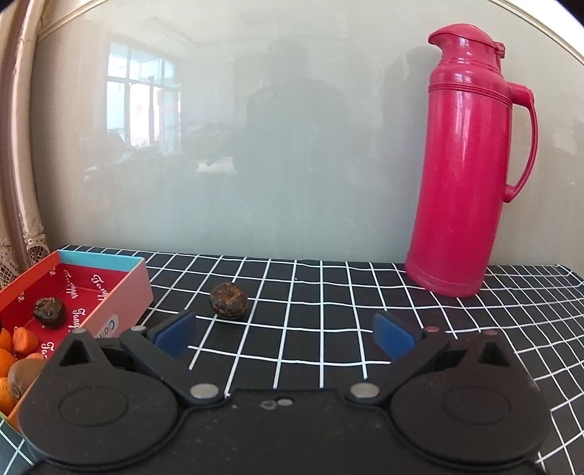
Prompt: From the camera, how far is the tall red thermos jug at x=465, y=190?
Response: Approx. 11.2 inches.

Prompt: In the real world, how wide is the dark fruit at x=228, y=300?
Response: Approx. 1.6 inches.

Prompt: Could you estimate how far the box at x=86, y=279 is from the camera?
Response: Approx. 11.8 inches.

Prompt: Find the depth of the dark fruit at x=228, y=300.
Response: Approx. 11.0 inches.

